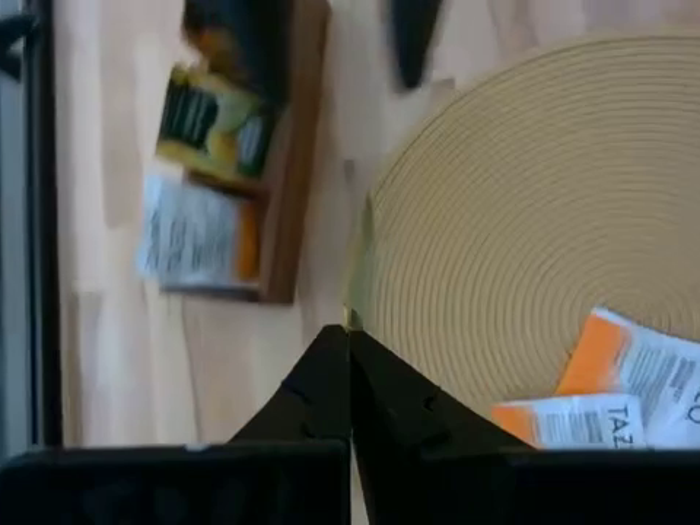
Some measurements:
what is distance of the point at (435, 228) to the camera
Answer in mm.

331

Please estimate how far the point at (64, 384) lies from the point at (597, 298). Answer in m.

0.418

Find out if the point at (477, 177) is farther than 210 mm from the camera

yes

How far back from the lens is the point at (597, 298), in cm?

30.2

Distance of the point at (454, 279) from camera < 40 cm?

yes

